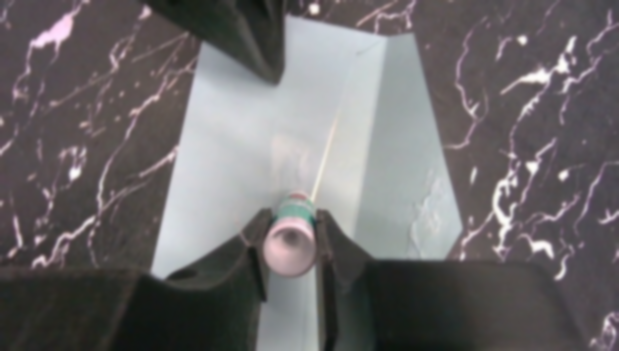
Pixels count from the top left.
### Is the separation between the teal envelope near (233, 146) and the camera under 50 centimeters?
Yes.

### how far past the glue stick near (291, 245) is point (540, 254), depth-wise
Roughly 7.0 centimeters.

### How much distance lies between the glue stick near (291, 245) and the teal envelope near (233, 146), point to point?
Roughly 8.5 centimeters.

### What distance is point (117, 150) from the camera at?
Roughly 18.4 centimeters.

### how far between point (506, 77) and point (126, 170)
Roughly 24.1 centimeters.

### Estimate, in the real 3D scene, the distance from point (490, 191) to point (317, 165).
Roughly 10.9 centimeters.

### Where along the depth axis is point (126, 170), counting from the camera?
Roughly 18.3 centimeters.

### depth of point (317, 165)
Roughly 18.8 centimeters.

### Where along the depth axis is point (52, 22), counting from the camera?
Roughly 18.7 centimeters.

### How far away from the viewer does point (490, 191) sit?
Roughly 19.6 centimeters.

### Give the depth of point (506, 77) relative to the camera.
Roughly 20.1 centimeters.

